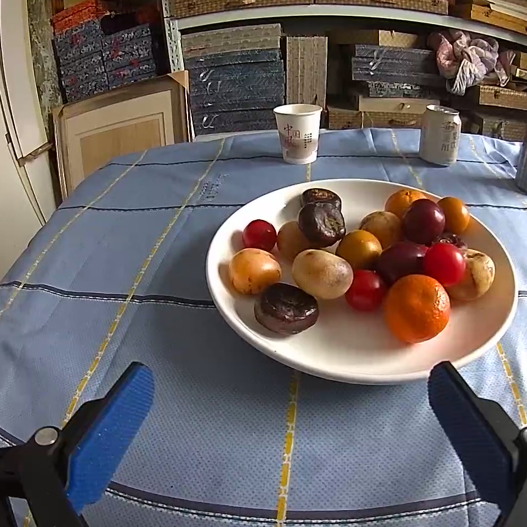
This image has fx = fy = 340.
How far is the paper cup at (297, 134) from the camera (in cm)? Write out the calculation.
Real size ≈ 6.0 cm
Opposite edges: (278, 134), (319, 134)
Apparent size = 319 - 278 = 41 px
Distance = focal length × real size / apparent size = 340 × 6.0 / 41 = 49.8 cm
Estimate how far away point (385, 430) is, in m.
0.183
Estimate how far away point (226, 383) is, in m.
0.216
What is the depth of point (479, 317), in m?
0.223
